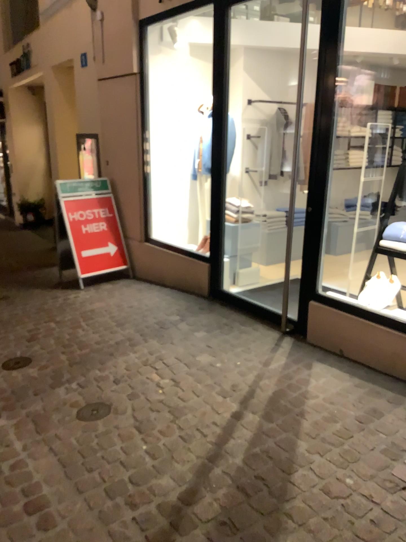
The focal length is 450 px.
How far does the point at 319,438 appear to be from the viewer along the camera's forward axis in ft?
7.27

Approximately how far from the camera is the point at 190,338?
3.44 meters

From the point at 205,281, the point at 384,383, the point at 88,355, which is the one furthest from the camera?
the point at 205,281

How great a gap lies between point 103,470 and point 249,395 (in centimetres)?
93

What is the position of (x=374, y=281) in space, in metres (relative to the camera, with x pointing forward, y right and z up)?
(3.21, 1.22, -0.12)

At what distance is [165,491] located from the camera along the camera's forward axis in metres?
1.90

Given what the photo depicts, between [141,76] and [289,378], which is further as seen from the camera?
[141,76]

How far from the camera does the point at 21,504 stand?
186cm

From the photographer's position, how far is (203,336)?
3.47 m

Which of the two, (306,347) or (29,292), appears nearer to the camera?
(306,347)

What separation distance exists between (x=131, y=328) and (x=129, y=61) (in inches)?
112

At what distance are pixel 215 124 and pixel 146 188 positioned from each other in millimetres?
1360

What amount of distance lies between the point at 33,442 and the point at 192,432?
0.80m

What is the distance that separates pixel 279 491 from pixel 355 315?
1435 millimetres

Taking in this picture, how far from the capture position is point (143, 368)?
3.00m

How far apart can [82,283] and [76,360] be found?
1.94 m

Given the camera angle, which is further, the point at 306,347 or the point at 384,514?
the point at 306,347

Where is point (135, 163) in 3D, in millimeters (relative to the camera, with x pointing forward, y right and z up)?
(4844, -714, 1088)

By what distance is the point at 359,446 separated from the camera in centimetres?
215

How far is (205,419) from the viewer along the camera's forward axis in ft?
7.91

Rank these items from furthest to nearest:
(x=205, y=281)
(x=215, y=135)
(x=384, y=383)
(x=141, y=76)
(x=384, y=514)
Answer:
1. (x=141, y=76)
2. (x=205, y=281)
3. (x=215, y=135)
4. (x=384, y=383)
5. (x=384, y=514)

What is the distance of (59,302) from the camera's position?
4.40 metres

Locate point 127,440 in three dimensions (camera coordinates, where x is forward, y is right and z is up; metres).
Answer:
(2.26, -0.38, -0.87)
